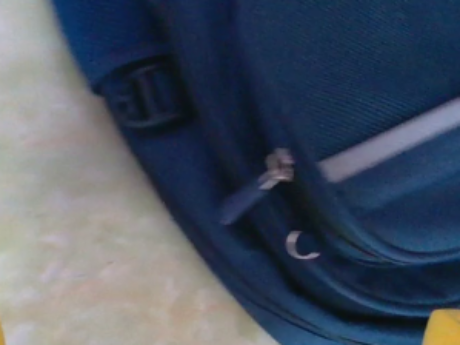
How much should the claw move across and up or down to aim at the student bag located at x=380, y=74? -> Adjust 0.073 meters right and 0.019 meters up.
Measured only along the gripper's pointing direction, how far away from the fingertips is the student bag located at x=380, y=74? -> Approx. 0.115 meters.
